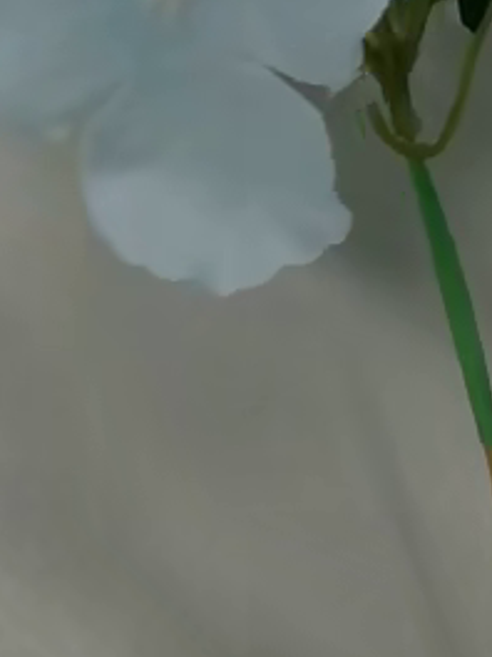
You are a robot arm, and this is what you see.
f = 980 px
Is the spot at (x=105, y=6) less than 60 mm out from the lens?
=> no
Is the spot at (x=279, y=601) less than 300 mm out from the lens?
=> yes
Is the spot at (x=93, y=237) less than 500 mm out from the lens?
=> yes
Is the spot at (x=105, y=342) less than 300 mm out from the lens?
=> yes
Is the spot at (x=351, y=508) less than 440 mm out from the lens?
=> yes
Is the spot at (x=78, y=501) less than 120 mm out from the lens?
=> no
